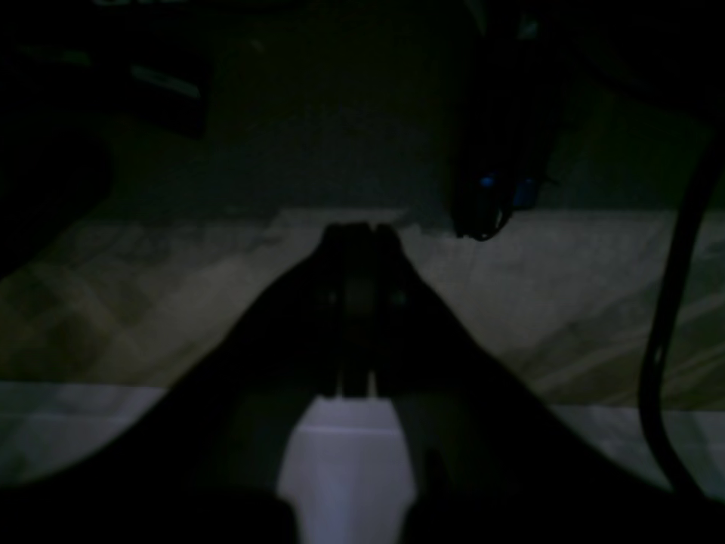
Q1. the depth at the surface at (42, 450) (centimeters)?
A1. 93.8 cm from the camera.

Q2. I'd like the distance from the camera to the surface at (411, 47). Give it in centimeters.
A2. That's 53.7 cm.

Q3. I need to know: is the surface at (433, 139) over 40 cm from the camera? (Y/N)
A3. Y.

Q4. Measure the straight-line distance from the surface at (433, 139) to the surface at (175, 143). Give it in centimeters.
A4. My estimate is 39.8 cm.

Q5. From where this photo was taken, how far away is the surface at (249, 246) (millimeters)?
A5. Depth: 768 mm.

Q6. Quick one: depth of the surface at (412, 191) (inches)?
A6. Somewhere near 26.8 in.

